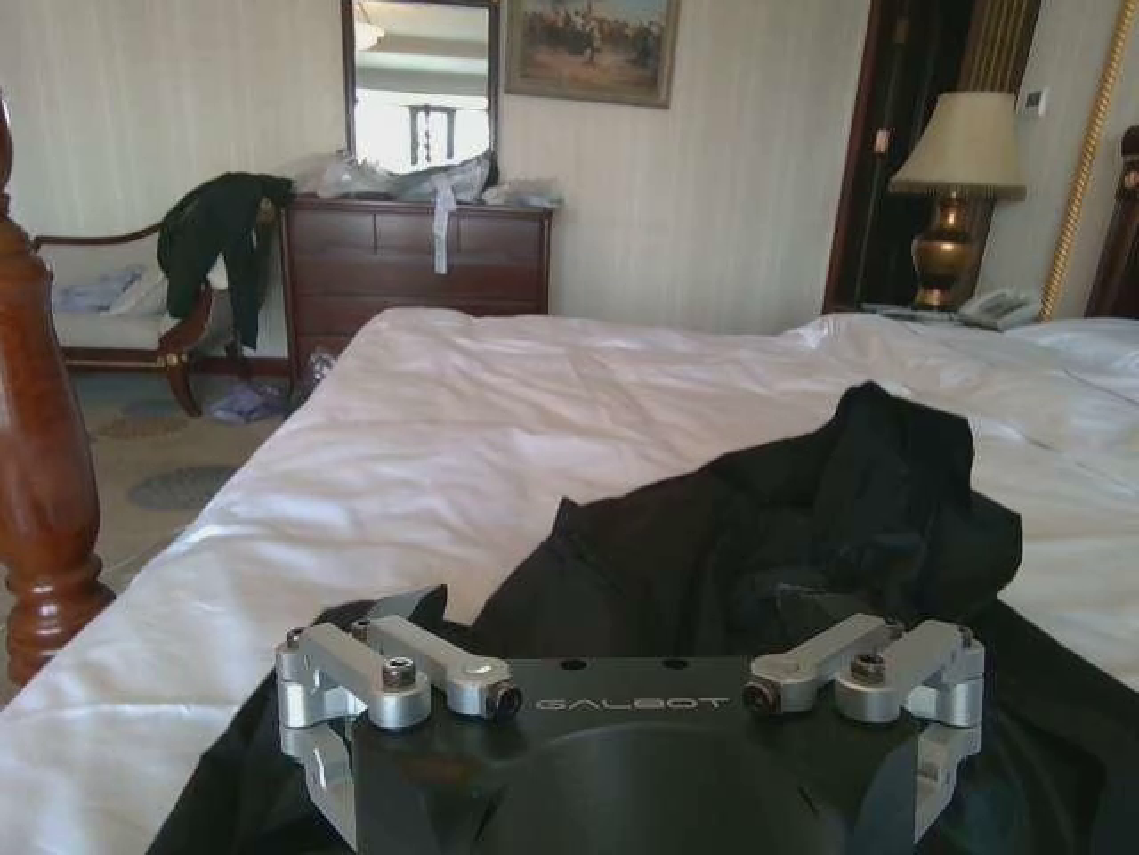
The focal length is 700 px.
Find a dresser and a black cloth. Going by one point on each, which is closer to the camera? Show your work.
Dresser: pixel (358, 253), depth ≈ 302.2 cm
Black cloth: pixel (210, 223), depth ≈ 260.4 cm
Comparison: 260.4 < 302.2
Answer: black cloth
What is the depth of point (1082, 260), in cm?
216.9
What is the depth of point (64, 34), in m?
3.020
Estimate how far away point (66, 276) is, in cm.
312.7
